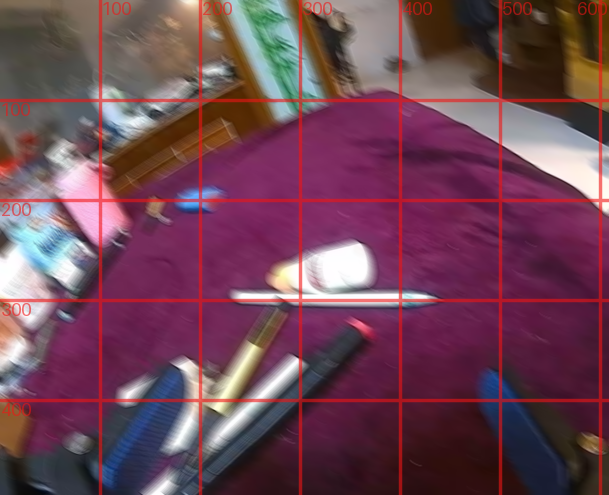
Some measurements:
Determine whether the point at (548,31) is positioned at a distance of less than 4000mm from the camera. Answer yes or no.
Yes
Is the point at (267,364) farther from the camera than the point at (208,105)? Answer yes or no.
No
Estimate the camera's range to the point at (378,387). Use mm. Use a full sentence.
The image puts the point at (378,387) at a depth of 161mm.
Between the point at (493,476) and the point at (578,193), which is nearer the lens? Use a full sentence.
Between the point at (493,476) and the point at (578,193), the nearer to the camera turns out to be the point at (493,476).
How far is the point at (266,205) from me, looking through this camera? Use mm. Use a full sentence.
The camera is separated from the point at (266,205) by 384mm.
